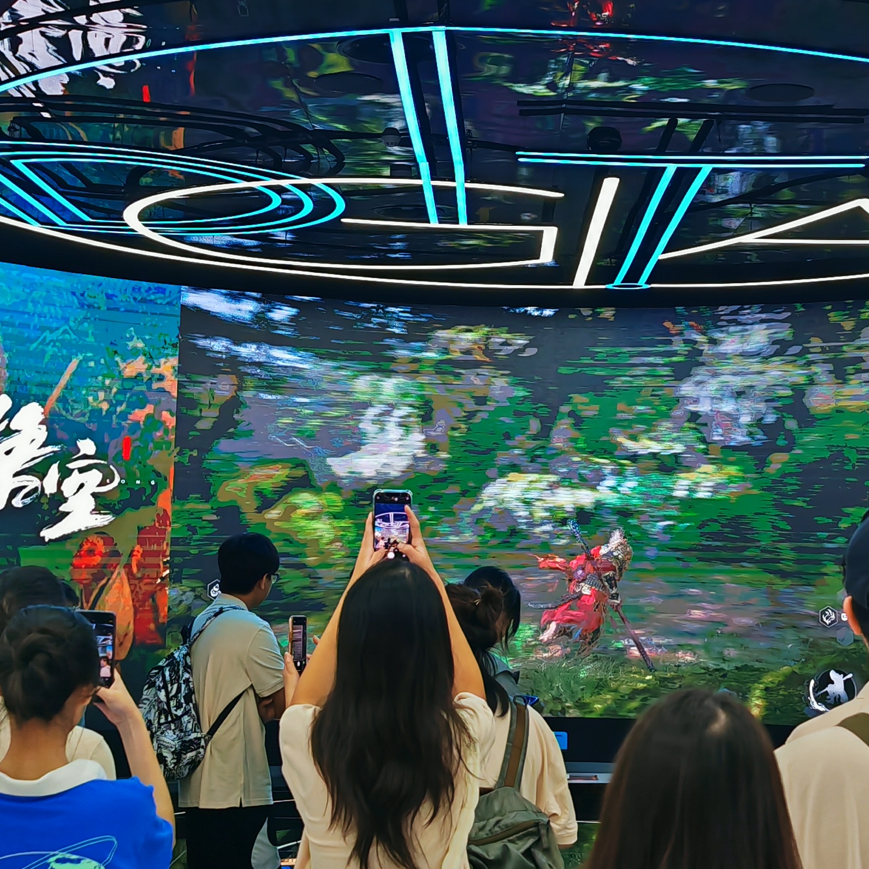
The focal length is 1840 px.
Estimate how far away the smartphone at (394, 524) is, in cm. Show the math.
Opposite edges: (387, 489), (387, 551)
Physical size across the view ≈ 11.8 cm
Apparent size = 551 - 489 = 62 px
Distance from the camera = focal length × physical size / apparent size = 1840 × 11.8 / 62 = 350.2 cm
